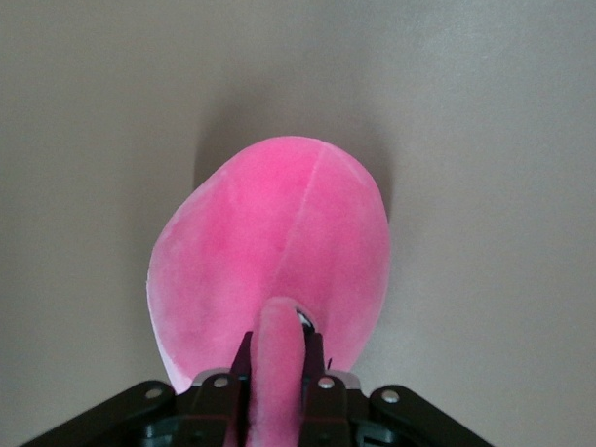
How far off is the toy near <265, 235> from whoever took this picture? I need it in centimetres. Answer: 17.3 cm.
How far off is the spot at pixel <284, 76> from whoever took this picture? I need it in centimetres. Answer: 25.8 cm.
How far off is the spot at pixel <337, 319> from whoever took this picture? I need it in centimetres. Answer: 17.3 cm.
